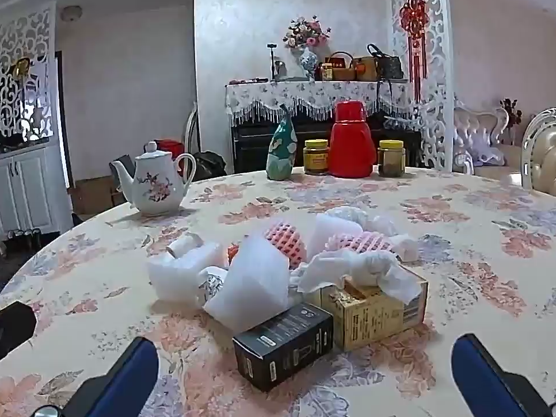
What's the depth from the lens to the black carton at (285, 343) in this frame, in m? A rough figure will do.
Around 0.27 metres

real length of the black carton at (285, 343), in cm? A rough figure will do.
Around 9 centimetres

